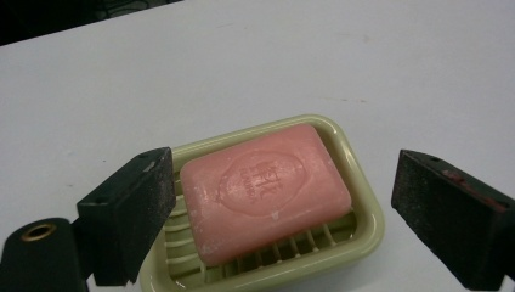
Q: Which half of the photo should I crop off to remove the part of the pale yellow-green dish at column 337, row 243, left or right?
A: Right
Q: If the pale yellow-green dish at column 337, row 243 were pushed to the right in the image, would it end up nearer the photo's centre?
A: No
